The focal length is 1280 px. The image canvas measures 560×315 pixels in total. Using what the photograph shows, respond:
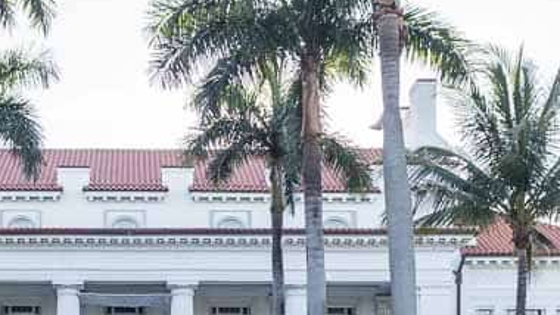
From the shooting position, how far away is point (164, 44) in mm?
26110

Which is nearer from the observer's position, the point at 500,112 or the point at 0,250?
the point at 500,112

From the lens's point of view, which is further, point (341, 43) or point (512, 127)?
point (512, 127)

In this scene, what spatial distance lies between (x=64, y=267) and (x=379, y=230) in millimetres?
11238

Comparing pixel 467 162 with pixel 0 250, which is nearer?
pixel 467 162

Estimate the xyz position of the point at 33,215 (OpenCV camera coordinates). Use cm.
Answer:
(-915, 214, 4690)

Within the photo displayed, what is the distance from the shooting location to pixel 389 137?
62.6 ft

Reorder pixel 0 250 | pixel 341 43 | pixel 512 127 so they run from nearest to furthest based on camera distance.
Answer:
pixel 341 43
pixel 512 127
pixel 0 250

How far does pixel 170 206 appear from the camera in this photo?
47459mm

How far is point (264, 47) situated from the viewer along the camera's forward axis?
25.3m

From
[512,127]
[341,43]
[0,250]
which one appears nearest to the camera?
[341,43]

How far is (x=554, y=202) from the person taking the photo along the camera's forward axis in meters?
32.3

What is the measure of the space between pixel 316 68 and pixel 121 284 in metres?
22.8

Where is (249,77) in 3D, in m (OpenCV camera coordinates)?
(-0.63, -1.63, 26.35)

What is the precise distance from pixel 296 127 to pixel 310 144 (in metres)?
2.51

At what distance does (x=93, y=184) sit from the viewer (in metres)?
47.5

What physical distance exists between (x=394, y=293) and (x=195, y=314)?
30952 mm

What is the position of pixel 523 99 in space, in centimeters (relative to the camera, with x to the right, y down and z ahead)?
(602, -142, 3298)

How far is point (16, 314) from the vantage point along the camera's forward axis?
48111mm

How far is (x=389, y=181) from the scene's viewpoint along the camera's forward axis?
1896cm

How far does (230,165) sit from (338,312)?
18.9m

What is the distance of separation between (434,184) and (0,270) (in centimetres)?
1849

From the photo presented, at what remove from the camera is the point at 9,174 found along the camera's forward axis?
48583 millimetres
